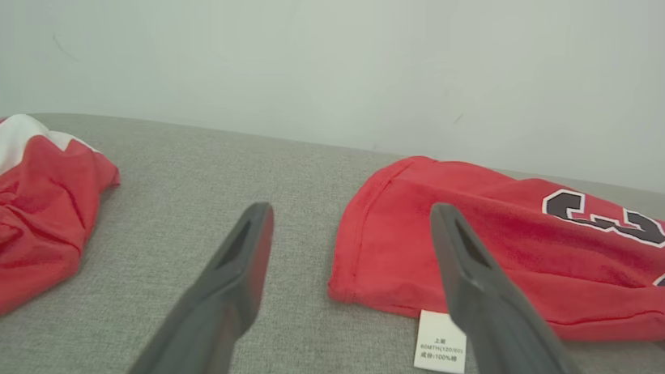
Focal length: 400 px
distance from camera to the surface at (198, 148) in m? 0.383 m.
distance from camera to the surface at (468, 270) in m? 0.080 m.
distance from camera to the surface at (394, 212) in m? 0.303 m.
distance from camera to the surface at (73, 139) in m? 0.280 m.
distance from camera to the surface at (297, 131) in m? 0.627 m.
